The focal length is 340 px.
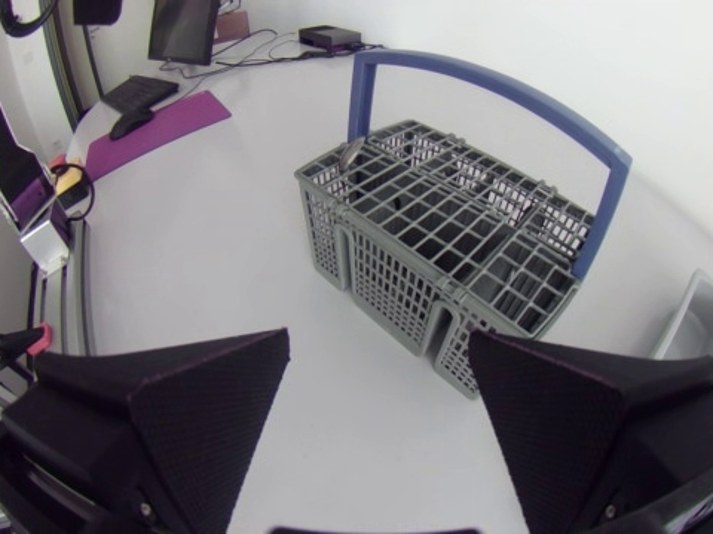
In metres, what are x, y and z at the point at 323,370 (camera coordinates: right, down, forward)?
(-0.030, 0.089, 0.283)

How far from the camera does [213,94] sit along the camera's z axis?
719 mm

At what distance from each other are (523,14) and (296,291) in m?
0.724

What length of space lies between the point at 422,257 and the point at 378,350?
0.407 ft

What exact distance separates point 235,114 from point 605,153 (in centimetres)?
66.7

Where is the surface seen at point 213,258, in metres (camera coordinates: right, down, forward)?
(-0.166, -0.008, 0.367)

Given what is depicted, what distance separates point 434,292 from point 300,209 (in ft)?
0.834

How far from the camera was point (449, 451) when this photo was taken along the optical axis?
232 millimetres

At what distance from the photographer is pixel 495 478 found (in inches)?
8.36

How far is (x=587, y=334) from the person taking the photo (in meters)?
0.287

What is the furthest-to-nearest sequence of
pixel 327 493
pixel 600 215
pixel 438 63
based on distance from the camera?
1. pixel 327 493
2. pixel 438 63
3. pixel 600 215

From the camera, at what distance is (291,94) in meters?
0.673

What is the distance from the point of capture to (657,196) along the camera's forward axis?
44.1cm

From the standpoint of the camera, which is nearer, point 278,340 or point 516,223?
point 278,340

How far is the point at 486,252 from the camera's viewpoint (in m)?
0.212

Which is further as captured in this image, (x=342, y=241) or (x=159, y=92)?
(x=159, y=92)

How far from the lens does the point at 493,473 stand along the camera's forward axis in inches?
8.46
